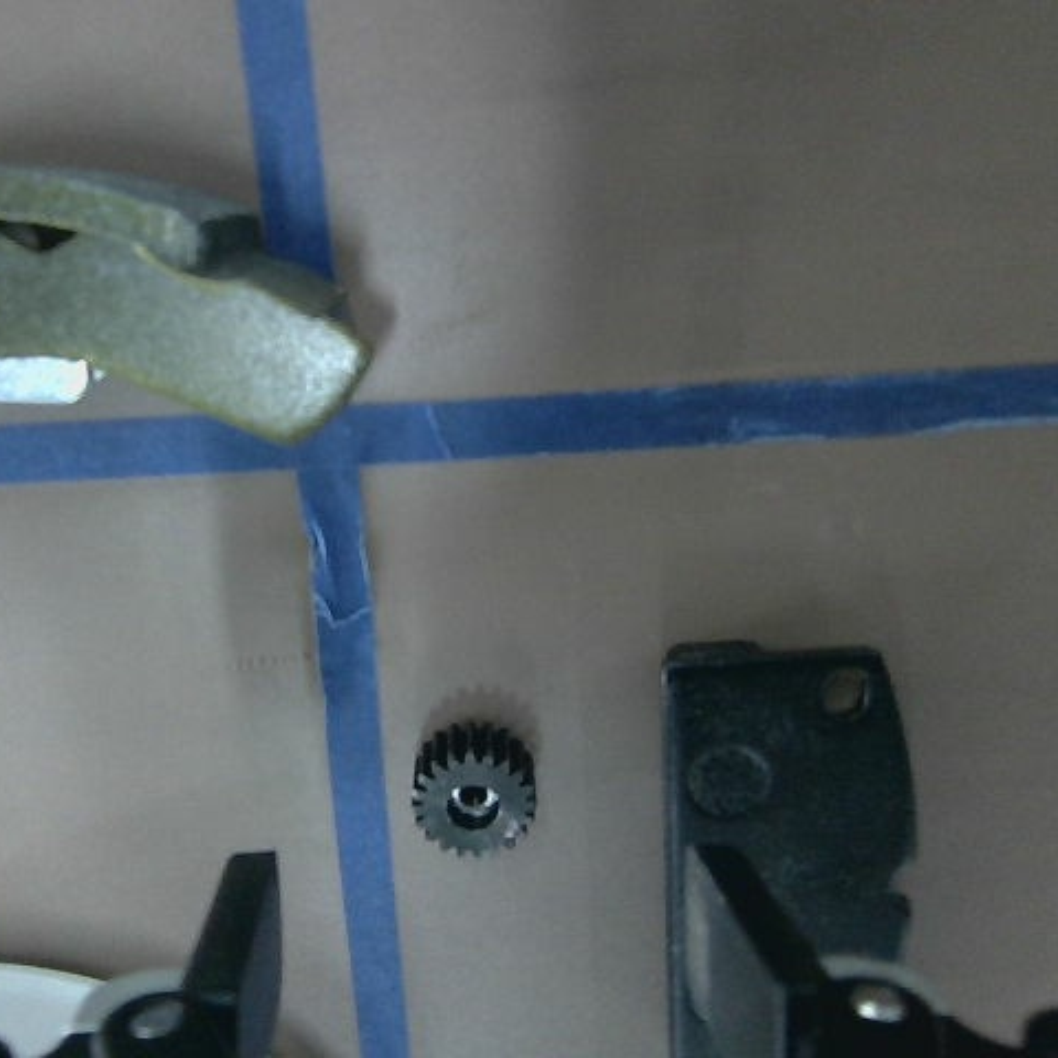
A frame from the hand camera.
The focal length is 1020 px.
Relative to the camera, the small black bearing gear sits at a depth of 0.179 meters.
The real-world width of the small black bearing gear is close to 0.021 meters.
